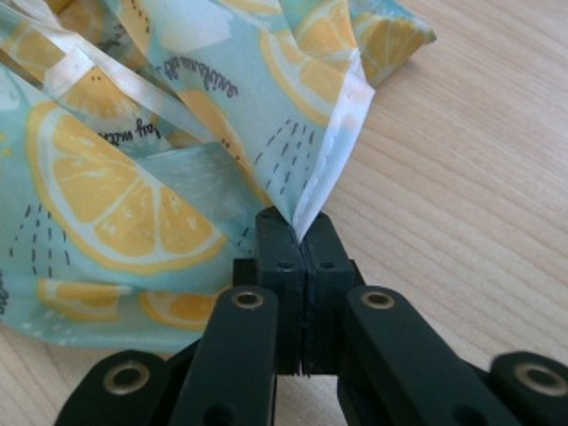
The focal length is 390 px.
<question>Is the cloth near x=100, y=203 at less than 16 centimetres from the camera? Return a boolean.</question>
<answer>True</answer>
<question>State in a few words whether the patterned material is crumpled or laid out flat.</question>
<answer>crumpled</answer>
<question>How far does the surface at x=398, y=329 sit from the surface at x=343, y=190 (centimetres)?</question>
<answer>8.1 centimetres</answer>
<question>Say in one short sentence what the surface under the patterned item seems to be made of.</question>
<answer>It seems to be made of light wood or a wood-look laminate.</answer>
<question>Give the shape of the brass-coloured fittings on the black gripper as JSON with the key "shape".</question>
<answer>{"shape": "ring"}</answer>
